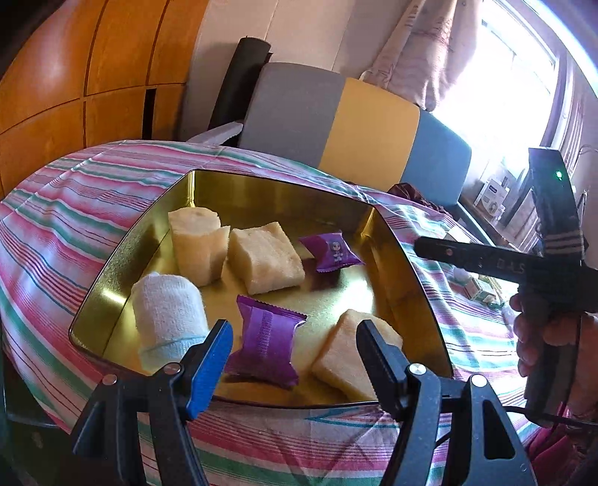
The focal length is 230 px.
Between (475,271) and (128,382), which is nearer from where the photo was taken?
(128,382)

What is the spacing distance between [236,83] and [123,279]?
1088mm

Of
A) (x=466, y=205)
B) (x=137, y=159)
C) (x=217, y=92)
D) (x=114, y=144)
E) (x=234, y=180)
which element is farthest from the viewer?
(x=466, y=205)

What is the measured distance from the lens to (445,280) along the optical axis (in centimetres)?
31.6

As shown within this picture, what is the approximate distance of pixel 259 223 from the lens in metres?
0.304

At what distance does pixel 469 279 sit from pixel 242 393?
0.407 metres

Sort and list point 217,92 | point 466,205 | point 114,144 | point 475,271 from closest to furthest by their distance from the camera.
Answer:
point 475,271, point 114,144, point 217,92, point 466,205

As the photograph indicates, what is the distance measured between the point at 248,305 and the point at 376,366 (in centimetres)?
10.6

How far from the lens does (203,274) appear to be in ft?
0.648

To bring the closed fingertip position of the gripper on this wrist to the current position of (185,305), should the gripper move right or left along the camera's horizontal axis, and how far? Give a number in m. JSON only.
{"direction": "left", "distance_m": 0.073}

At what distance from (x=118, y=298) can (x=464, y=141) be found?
54.28 inches

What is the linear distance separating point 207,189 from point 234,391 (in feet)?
0.859

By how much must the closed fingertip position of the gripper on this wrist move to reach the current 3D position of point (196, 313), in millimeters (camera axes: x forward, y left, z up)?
(13, 66, -1)

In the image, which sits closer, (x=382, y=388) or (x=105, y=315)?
(x=382, y=388)

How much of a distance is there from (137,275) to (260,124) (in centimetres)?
92.6

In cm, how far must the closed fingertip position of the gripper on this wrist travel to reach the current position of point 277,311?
3.9

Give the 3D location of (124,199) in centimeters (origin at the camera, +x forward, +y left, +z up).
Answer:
(27.7, 26.4, 9.5)

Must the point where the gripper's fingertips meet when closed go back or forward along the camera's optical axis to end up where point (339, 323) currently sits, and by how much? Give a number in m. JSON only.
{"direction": "forward", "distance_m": 0.042}

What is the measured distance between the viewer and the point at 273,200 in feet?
1.045

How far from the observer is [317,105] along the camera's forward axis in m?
0.822

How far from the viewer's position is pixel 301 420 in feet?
0.448

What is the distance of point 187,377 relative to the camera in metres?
0.069

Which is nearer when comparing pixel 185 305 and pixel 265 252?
pixel 185 305

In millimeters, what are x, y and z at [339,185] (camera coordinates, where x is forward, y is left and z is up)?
(481, -100, 165)

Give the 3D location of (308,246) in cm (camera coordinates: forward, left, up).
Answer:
(25.7, -1.6, 1.5)

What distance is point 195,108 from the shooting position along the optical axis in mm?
1049

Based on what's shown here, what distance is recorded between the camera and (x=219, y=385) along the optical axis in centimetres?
14.4
